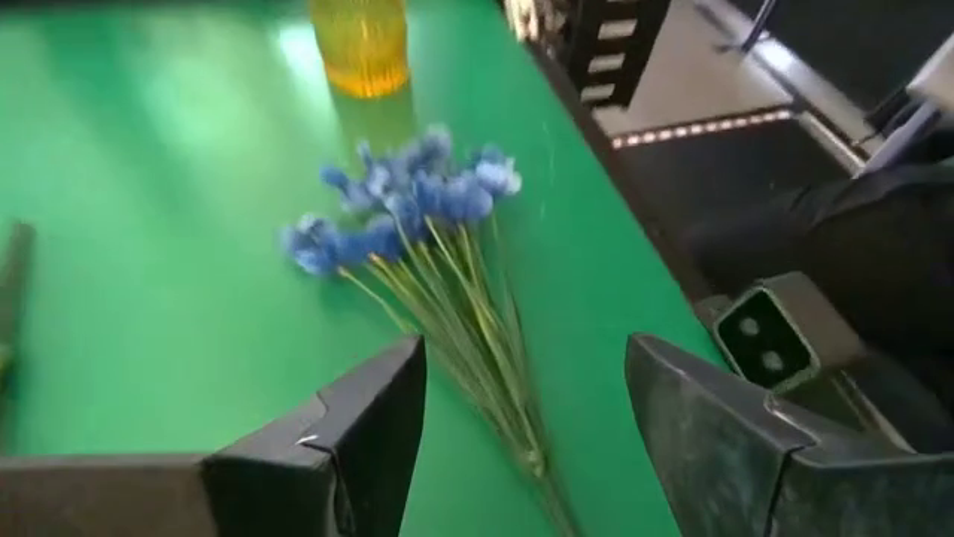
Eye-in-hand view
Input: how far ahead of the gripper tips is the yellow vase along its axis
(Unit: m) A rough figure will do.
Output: About 0.25 m.
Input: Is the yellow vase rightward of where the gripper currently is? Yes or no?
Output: No.
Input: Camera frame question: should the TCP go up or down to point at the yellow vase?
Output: Up.
